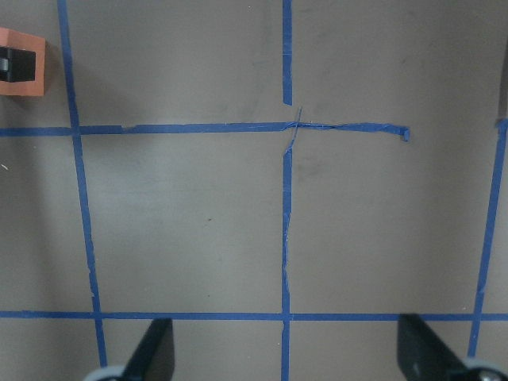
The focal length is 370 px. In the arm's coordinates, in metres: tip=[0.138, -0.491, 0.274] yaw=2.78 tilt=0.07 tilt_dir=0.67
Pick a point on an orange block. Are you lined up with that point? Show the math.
Orange block: at (11, 39)
Where the gripper would land: (275, 202)
Gap right in the picture ≈ -0.250 m
Gap up in the picture ≈ 0.177 m
Picture right, in the arm's axes = (cos(yaw), sin(yaw)) = (cos(2.78), sin(2.78)) = (-0.935, 0.354)
Picture up, in the arm's axes = (-sin(yaw), cos(yaw)) = (-0.354, -0.935)
Move = gap right × picture right + gap up × picture up = -0.250 × (-0.935, 0.354) + 0.177 × (-0.354, -0.935) = (0.171, -0.254) m
Target = tip + move = (0.138, -0.491) + (0.171, -0.254) = (0.309, -0.745) m
Distance to move = √(0.171² + (-0.254)²) = 0.306 m
Lined up (within 0.02 m)? 0.306 ≥ 0.02, so no
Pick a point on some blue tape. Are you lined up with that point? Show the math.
Blue tape: at (486, 246)
Where the gripper would land: (275, 202)
Gap right in the picture ≈ 0.250 m
Gap up in the picture ≈ -0.058 m
Picture right, in the arm's axes = (cos(yaw), sin(yaw)) = (cos(2.78), sin(2.78)) = (-0.935, 0.354)
Picture up, in the arm's axes = (-sin(yaw), cos(yaw)) = (-0.354, -0.935)
Move = gap right × picture right + gap up × picture up = 0.250 × (-0.935, 0.354) + (-0.058) × (-0.354, -0.935) = (-0.213, 0.143) m
Target = tip + move = (0.138, -0.491) + (-0.213, 0.143) = (-0.075, -0.348) m
Distance to move = √((-0.213)² + 0.143²) = 0.257 m
Lined up (within 0.02 m)? 0.257 ≥ 0.02, so no
